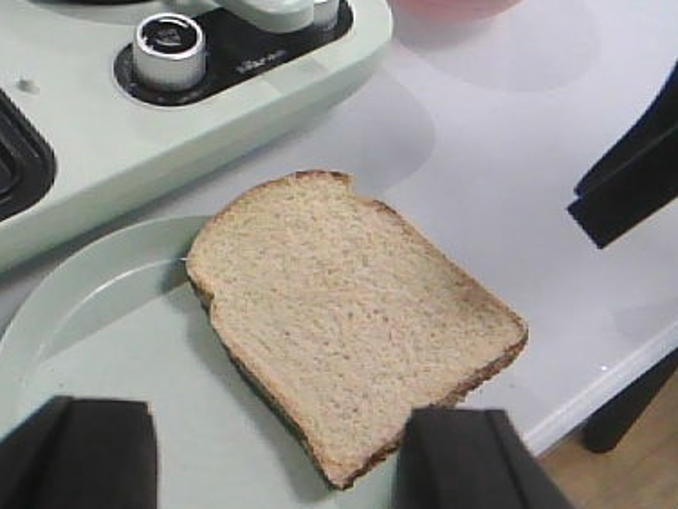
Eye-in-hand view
The depth of point (210, 471) is 363 mm.
The depth of point (213, 401) is 383 mm.
The depth of point (262, 461) is 370 mm.
The depth of point (384, 87) is 526 mm.
The depth of point (38, 277) is 405 mm.
The depth of point (601, 204) is 339 mm.
The estimated depth of point (154, 40) from the camera is 403 mm.
The distance of point (154, 40) from point (213, 401) is about 166 mm.
